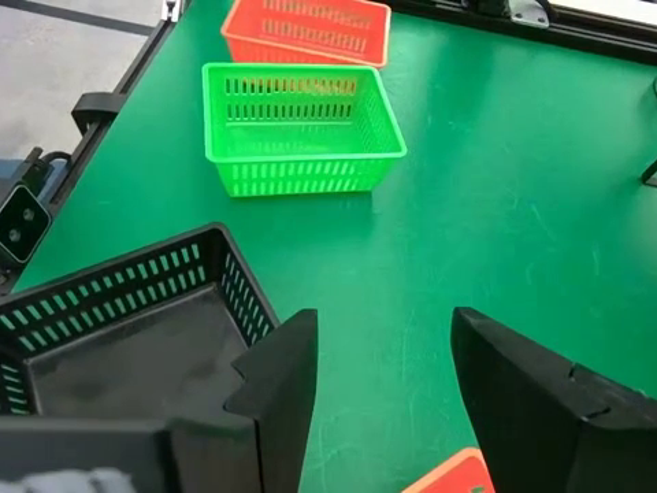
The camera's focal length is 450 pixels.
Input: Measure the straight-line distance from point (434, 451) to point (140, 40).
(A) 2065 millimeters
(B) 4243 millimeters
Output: (A)
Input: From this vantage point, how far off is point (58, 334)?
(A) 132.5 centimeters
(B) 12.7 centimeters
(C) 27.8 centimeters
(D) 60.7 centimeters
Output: (C)
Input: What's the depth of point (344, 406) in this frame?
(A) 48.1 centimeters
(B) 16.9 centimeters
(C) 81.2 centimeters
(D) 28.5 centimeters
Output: (D)
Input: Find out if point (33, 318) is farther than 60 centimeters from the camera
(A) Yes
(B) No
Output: (B)
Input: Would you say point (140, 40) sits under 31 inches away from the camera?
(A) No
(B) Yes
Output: (A)
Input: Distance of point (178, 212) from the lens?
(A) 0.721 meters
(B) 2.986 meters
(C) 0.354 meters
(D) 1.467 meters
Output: (C)
